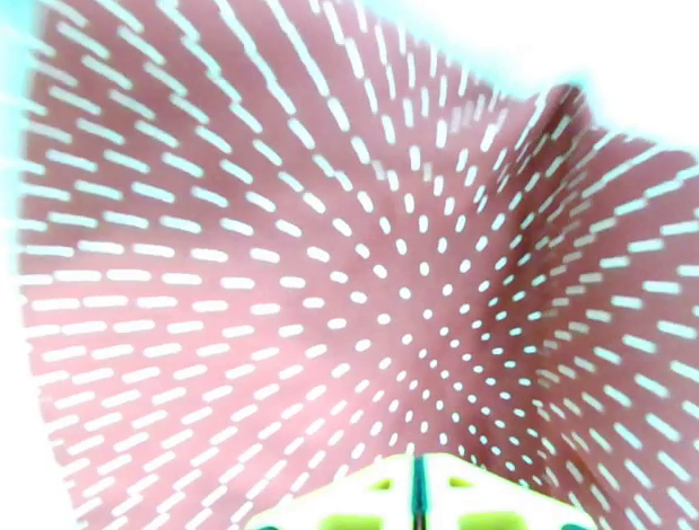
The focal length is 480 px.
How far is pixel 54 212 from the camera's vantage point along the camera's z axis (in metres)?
0.128

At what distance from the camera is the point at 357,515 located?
7.0 centimetres

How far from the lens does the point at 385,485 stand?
0.077 m

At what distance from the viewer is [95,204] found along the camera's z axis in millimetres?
135
